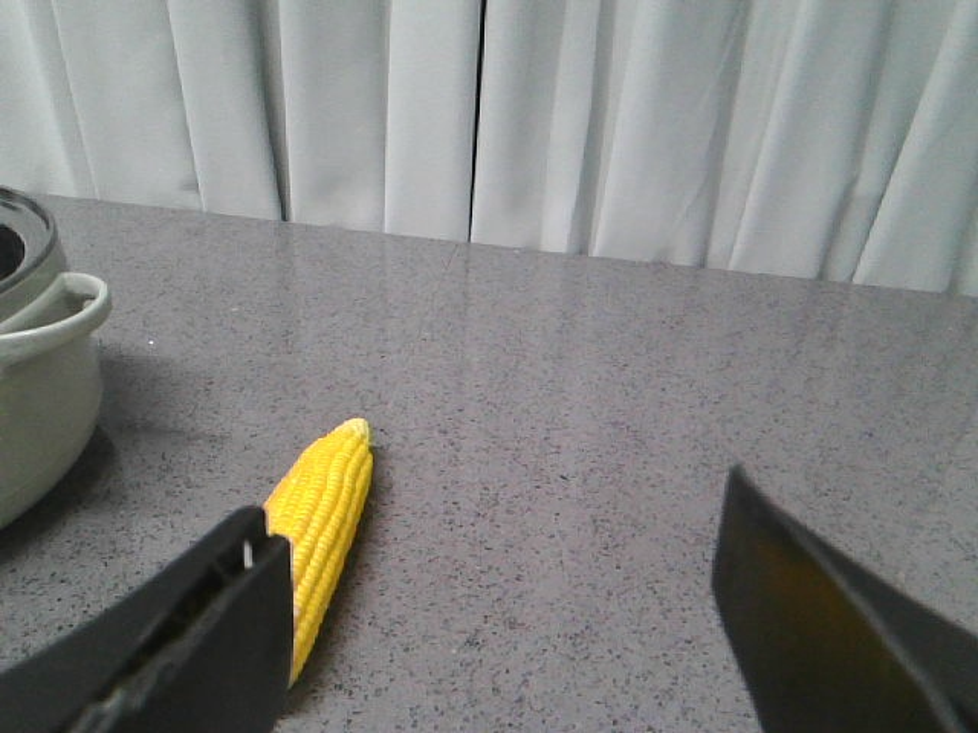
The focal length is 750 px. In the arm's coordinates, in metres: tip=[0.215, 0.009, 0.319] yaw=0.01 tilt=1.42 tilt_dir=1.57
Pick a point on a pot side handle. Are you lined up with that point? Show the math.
Pot side handle: at (66, 286)
Going straight down, the gripper lands: below the image
Error right in the image ~ -0.215 m
Error up in the image ~ 0.267 m
Image right, in the arm's axes = (cos(yaw), sin(yaw)) = (cos(0.01), sin(0.01)) = (1.000, 0.010)
Image up, in the arm's axes = (-sin(yaw), cos(yaw)) = (-0.010, 1.000)
Move = error right * image right + error up * image up = -0.215 * (1.000, 0.010) + 0.267 * (-0.010, 1.000) = (-0.218, 0.265) m
New position = tip + move = (0.215, 0.009) + (-0.218, 0.265) = (-0.003, 0.274) m
Distance to move = sqrt((-0.218)**2 + 0.265**2) = 0.343 m
Lined up (within 0.02 m)? 0.343 >= 0.02, so no
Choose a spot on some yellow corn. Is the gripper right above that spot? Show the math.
Yellow corn: at (314, 507)
Going straight down, the gripper lands: below the image
Error right in the image ~ -0.082 m
Error up in the image ~ 0.195 m
Image right, in the arm's axes = (cos(yaw), sin(yaw)) = (cos(0.01), sin(0.01)) = (1.000, 0.010)
Image up, in the arm's axes = (-sin(yaw), cos(yaw)) = (-0.010, 1.000)
Move = error right * image right + error up * image up = -0.082 * (1.000, 0.010) + 0.195 * (-0.010, 1.000) = (-0.084, 0.194) m
New position = tip + move = (0.215, 0.009) + (-0.084, 0.194) = (0.131, 0.203) m
Distance to move = sqrt((-0.084)**2 + 0.194**2) = 0.211 m
Lined up (within 0.02 m)? 0.211 >= 0.02, so no
